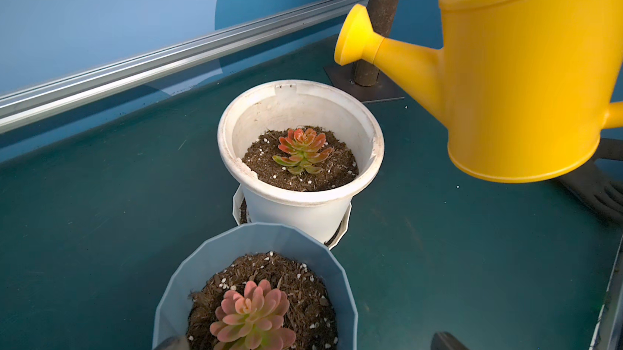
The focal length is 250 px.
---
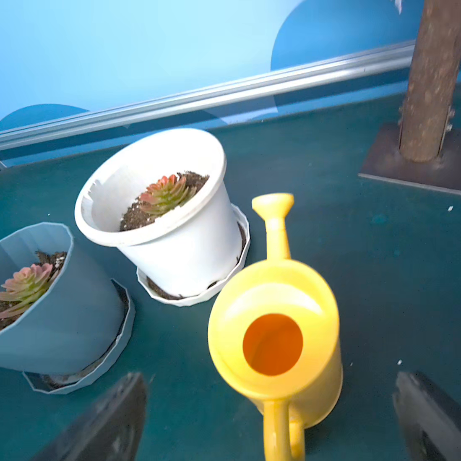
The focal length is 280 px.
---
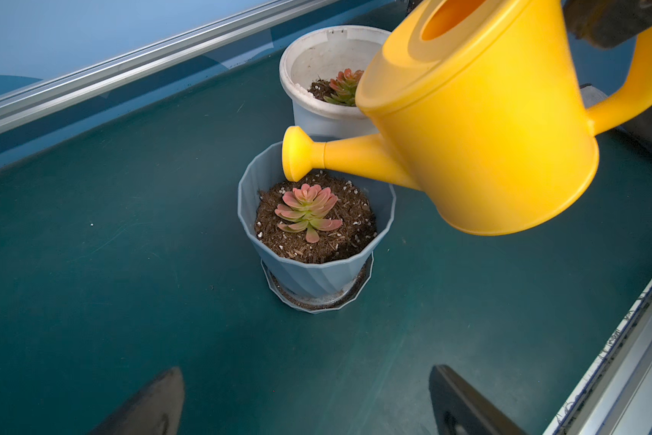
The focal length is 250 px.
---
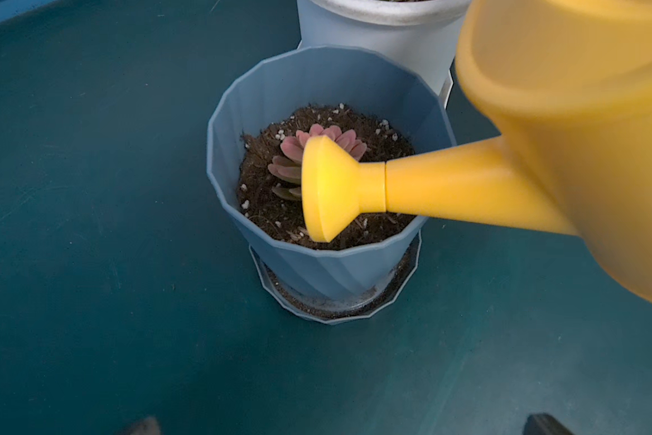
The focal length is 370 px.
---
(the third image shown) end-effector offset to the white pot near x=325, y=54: 0.9 in to the right, then 4.8 in up, then 12.9 in forward.
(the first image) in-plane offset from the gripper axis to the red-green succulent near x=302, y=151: 0.4 in to the left, then 0.1 in up.
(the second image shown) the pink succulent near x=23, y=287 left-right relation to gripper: Left.
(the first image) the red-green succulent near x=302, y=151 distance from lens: 10.8 in.
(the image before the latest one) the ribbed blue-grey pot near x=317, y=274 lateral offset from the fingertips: 0.3 in to the right.
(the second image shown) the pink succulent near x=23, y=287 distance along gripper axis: 7.2 in.
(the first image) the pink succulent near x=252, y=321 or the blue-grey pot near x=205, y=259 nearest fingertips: The pink succulent.
